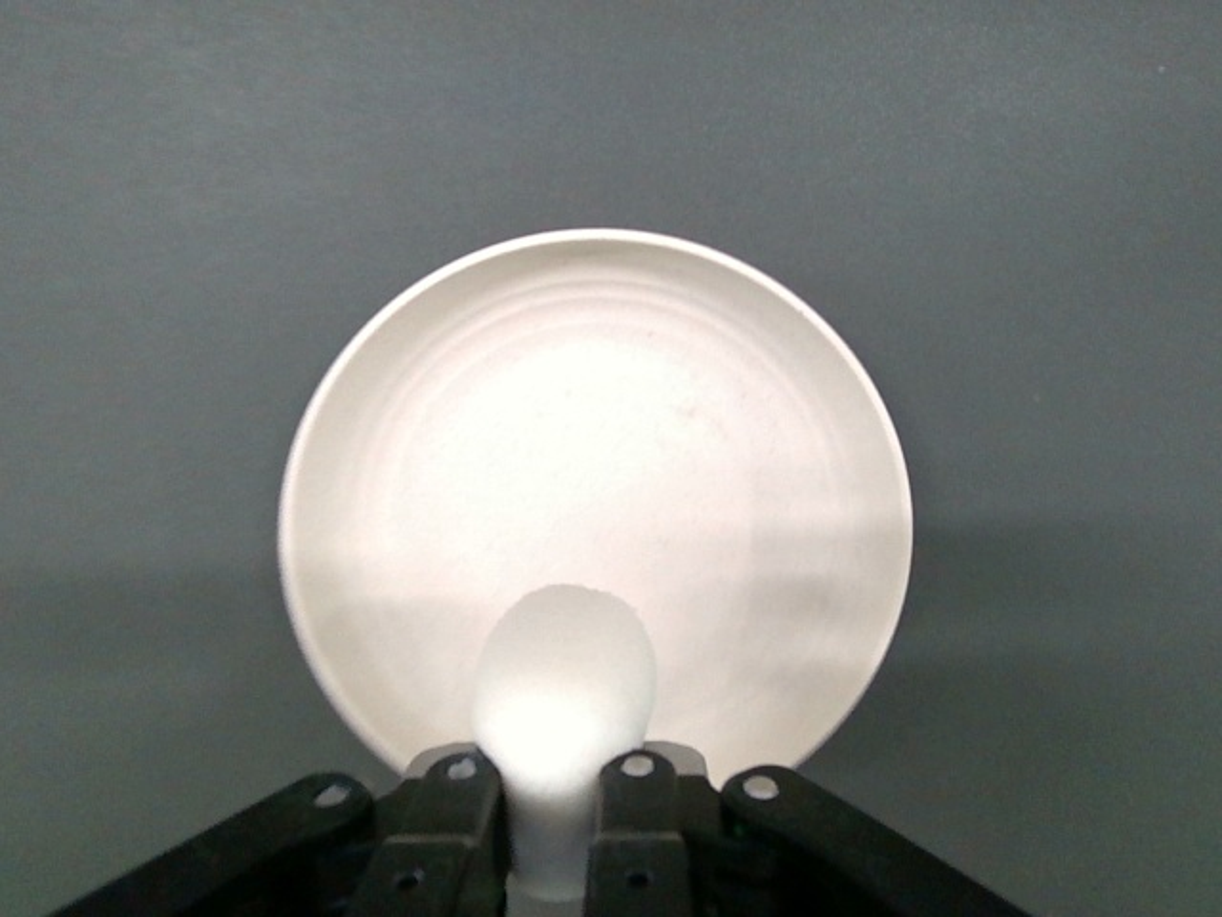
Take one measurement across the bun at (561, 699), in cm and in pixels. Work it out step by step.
Physical size ≈ 5.0 cm
Edge pixels: (511, 851), (598, 591)
Apparent size = √((598 − 511)² + (851 − 591)²) = 274 px
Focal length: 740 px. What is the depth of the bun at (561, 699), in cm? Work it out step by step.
Depth = focal length × physical size ÷ apparent size = 740 × 5.0 ÷ 274 = 13.5 cm
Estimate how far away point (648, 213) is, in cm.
23.9
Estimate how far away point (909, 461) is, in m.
0.257
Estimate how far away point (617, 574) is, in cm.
25.8
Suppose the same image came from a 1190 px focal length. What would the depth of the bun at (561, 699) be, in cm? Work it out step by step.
Depth = focal length × physical size ÷ apparent size = 1190 × 5.0 ÷ 274 = 21.7 cm
